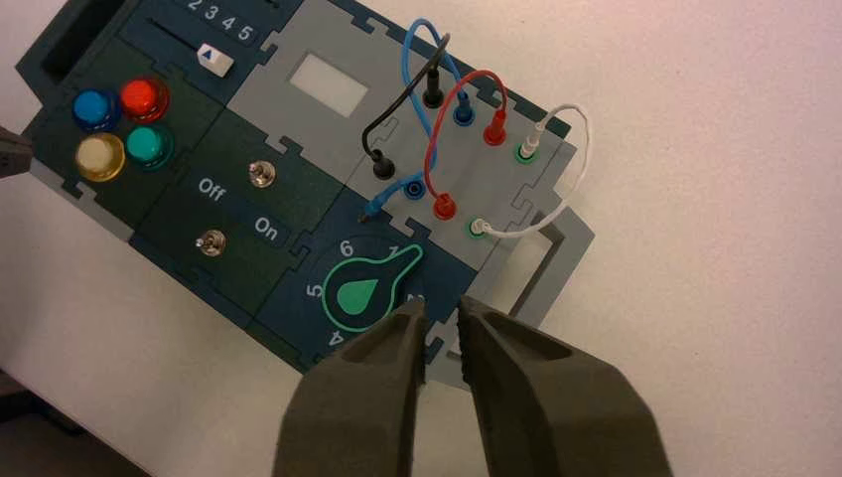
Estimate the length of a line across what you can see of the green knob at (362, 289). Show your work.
Real size ≈ 6.5 cm
Edges: (326, 315), (421, 247)
Size in the image = √((421 - 326)² + (315 - 247)²) = 117 px
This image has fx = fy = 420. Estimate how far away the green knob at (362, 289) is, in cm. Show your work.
Distance = focal length · real size / size in the image = 420 · 6.5 / 117 = 23.3 cm
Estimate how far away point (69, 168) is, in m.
0.280
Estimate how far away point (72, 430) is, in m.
0.350
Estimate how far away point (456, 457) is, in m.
0.312
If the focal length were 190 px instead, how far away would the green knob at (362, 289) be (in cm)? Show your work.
Distance = focal length · real size / size in the image = 190 · 6.5 / 117 = 10.6 cm
